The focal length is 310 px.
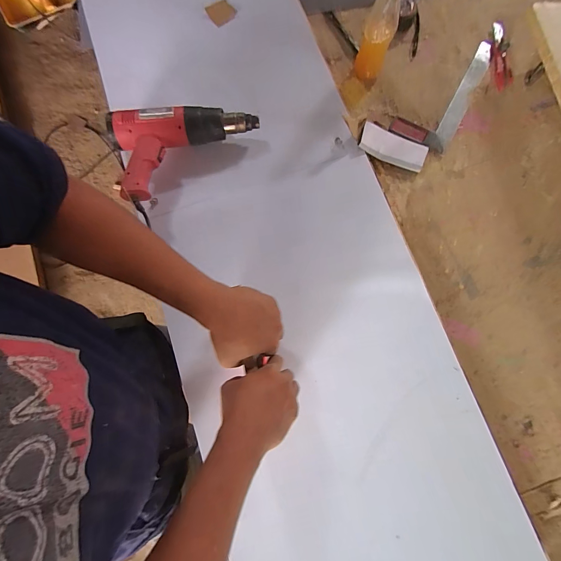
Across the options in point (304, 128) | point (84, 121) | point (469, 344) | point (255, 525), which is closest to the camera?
point (255, 525)

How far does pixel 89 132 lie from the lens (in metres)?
1.693

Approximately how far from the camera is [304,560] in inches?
19.56

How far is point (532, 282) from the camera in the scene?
0.595 m

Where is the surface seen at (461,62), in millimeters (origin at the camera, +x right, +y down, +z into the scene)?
(406, -489, 692)

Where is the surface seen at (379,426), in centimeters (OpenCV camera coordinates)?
(17.5, 25.7, 54.1)

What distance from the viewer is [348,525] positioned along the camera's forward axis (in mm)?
510

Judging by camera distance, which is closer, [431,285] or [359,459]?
[359,459]

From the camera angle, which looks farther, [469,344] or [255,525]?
[469,344]

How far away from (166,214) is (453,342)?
0.599m

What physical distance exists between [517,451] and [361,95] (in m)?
0.762

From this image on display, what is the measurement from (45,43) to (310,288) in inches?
95.51

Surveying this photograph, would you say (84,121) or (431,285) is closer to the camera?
(431,285)

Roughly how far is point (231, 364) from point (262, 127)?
0.482 metres

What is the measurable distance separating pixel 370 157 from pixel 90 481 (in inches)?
25.92

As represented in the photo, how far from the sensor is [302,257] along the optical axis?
0.604 metres

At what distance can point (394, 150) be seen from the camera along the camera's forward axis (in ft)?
2.079

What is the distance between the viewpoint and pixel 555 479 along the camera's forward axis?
0.523 meters

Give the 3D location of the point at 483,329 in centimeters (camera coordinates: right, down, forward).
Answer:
(37.7, 9.0, 57.1)

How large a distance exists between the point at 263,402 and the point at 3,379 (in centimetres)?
26.4

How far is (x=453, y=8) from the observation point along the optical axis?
0.721 metres

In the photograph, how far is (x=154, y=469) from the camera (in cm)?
41.9

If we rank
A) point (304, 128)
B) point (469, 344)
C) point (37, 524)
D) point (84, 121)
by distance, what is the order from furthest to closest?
point (84, 121) → point (304, 128) → point (469, 344) → point (37, 524)
